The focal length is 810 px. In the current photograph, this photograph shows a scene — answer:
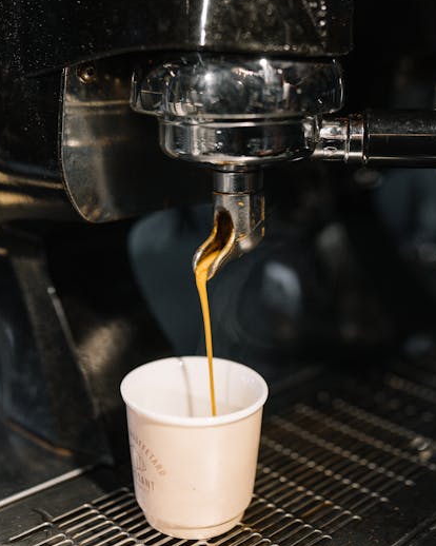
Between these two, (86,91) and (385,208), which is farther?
(385,208)

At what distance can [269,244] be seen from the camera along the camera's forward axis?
0.78 metres

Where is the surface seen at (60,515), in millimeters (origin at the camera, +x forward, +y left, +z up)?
(544, 105, -162)

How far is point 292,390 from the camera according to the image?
0.74m

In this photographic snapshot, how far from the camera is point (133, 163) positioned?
0.54 m

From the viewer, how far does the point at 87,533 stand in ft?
1.72

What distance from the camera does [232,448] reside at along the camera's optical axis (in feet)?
1.61

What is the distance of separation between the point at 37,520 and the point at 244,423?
16cm

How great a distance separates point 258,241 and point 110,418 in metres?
0.20

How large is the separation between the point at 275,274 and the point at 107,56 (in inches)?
14.8

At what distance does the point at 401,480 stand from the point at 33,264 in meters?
0.32

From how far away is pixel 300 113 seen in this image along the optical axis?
0.44 meters

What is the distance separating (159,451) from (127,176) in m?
0.18

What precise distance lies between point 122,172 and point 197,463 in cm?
19

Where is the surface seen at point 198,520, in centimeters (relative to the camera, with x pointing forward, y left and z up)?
(50, 1, -15)

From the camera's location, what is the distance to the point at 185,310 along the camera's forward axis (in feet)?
2.46

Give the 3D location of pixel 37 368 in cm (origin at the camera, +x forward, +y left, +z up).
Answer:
(64, 14, -8)

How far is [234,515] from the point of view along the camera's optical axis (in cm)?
51

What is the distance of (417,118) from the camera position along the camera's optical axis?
488 millimetres

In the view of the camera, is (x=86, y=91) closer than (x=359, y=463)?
Yes

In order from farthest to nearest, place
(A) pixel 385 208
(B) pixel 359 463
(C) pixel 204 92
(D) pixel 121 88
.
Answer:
(A) pixel 385 208 → (B) pixel 359 463 → (D) pixel 121 88 → (C) pixel 204 92

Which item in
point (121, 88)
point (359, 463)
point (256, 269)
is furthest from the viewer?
point (256, 269)
